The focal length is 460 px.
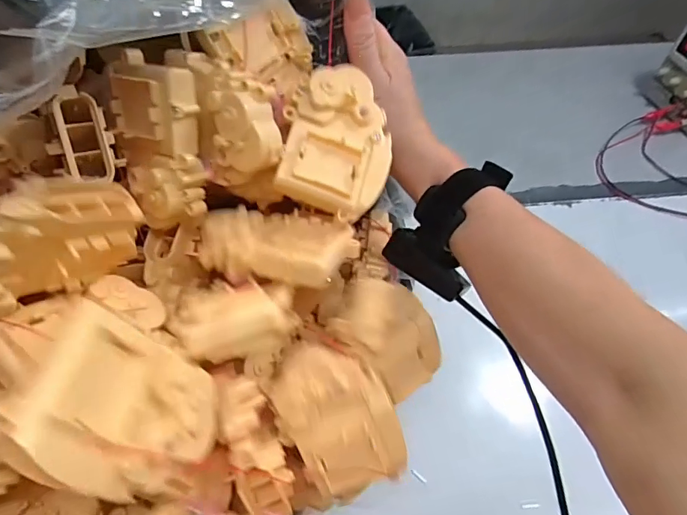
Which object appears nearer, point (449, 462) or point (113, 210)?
point (113, 210)

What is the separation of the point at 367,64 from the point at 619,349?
24.1cm

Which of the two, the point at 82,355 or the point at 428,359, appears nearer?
the point at 82,355

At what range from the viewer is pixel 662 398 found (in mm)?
228

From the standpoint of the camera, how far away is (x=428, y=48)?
6.603 ft

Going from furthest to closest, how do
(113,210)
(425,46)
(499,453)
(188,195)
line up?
(425,46), (499,453), (188,195), (113,210)

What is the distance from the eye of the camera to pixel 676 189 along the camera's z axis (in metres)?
0.76

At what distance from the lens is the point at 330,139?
29.1 centimetres

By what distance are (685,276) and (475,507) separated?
0.59 metres

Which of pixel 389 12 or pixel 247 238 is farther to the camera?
pixel 389 12

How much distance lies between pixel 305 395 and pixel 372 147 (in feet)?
0.55

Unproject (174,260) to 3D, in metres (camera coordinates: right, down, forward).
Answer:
(-0.115, 0.002, 0.307)

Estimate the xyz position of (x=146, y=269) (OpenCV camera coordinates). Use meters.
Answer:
(-0.132, 0.008, 0.300)

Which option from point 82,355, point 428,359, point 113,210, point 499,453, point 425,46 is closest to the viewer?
point 82,355

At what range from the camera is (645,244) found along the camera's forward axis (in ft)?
2.64

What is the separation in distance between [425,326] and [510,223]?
0.352ft

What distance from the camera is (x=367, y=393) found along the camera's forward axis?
11.69 inches

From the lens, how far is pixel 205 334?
0.24 metres

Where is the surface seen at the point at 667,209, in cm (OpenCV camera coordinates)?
(50.4, -7.6, 74.6)

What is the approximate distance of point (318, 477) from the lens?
0.983ft

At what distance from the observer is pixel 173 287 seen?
30.9 centimetres

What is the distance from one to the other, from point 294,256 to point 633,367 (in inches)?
7.42

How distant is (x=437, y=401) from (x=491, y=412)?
0.07 m
